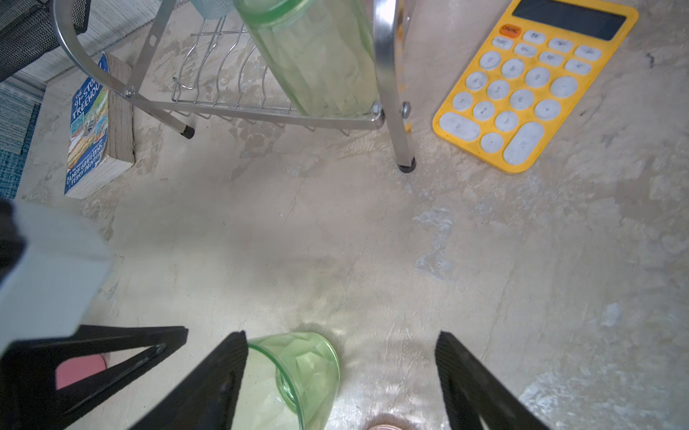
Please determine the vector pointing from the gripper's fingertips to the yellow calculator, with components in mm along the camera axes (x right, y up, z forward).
[170, 177, 100]

